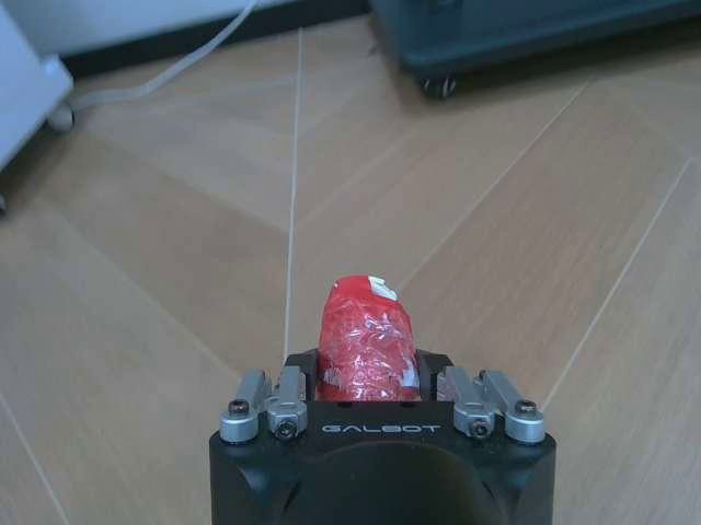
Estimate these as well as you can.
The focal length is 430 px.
Comparing how far pixel column 271, row 60 and pixel column 140, row 288 are from the camera, the nearer is pixel column 140, row 288.
Pixel column 514, row 142 is more remote from the camera than pixel column 487, row 249 by 10.2 cm.
Out of the parquet seen at column 164, row 273 and pixel column 75, row 158, the one further from the camera is pixel column 75, row 158.
